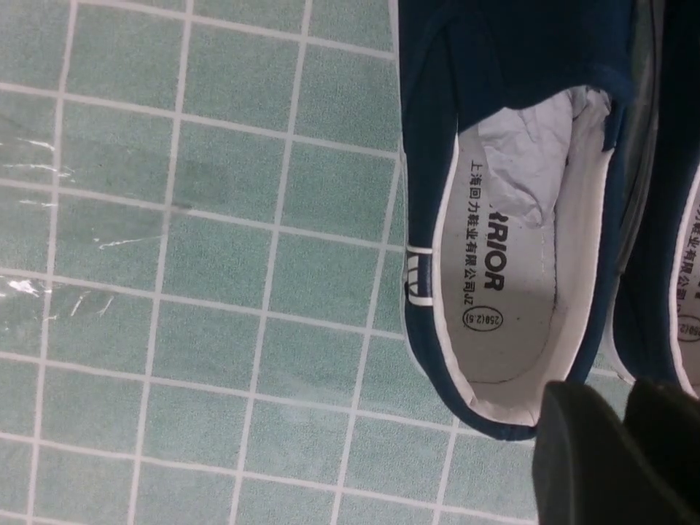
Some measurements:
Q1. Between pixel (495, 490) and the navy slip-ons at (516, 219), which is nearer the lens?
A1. the navy slip-ons at (516, 219)

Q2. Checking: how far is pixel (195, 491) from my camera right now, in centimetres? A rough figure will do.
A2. 32 centimetres

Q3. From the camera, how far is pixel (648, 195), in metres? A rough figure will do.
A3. 0.26 metres

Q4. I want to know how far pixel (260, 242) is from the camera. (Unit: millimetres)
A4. 296 millimetres

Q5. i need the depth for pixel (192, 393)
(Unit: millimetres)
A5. 309 millimetres

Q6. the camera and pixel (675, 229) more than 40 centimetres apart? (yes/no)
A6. no

